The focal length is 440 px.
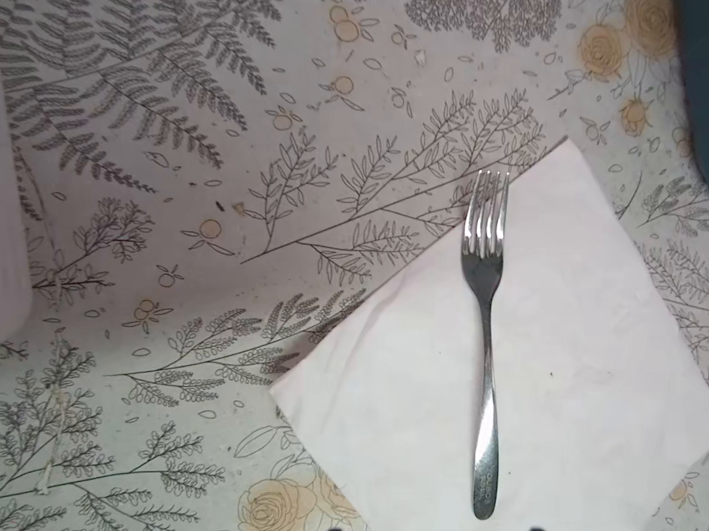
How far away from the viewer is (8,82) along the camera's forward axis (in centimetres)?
21.0

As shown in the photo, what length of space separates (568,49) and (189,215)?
210 mm

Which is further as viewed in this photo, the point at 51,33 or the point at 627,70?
the point at 627,70

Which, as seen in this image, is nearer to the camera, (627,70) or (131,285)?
(131,285)

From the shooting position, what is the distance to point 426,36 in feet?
0.743

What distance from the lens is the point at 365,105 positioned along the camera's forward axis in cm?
22.2

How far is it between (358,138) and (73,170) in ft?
0.387

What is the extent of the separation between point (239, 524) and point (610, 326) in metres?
0.211

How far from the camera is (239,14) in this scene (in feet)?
0.719

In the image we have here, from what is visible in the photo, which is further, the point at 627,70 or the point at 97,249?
the point at 627,70

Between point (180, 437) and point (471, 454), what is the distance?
136 mm

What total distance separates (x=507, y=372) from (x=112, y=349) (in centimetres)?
18.2

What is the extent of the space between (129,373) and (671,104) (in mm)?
313

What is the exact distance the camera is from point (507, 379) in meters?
0.218

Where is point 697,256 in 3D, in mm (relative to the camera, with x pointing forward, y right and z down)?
(234, 208, -6)

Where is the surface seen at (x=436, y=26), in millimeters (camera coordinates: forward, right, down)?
(227, 43, -112)

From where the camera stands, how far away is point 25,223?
207mm

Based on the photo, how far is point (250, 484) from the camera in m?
0.208

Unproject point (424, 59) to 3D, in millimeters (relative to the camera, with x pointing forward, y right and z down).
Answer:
(226, 36, -96)

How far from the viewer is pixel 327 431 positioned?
20.0 cm

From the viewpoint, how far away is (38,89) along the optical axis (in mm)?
210
